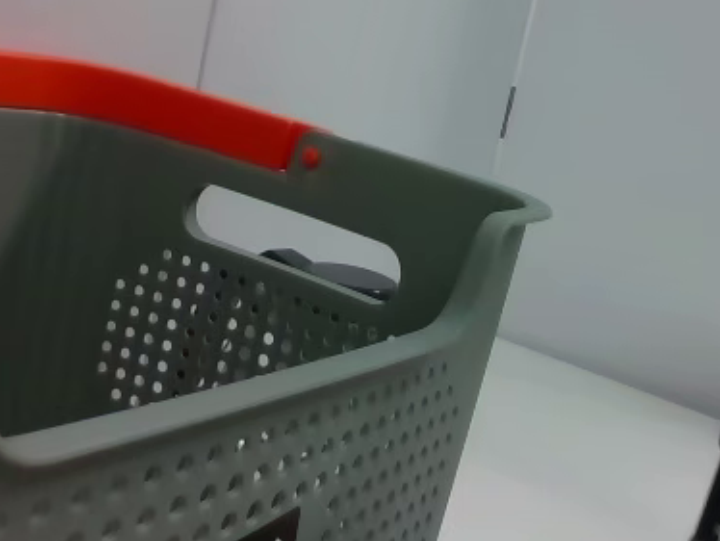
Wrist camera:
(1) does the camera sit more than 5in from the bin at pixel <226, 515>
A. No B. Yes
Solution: B
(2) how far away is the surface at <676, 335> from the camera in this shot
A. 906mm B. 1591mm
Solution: A
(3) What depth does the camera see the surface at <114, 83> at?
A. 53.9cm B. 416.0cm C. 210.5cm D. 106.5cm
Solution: A
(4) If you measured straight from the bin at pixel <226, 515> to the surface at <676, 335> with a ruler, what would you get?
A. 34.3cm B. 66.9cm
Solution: B
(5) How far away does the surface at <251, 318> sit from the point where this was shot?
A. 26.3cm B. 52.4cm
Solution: B
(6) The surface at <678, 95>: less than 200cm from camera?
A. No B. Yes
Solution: B
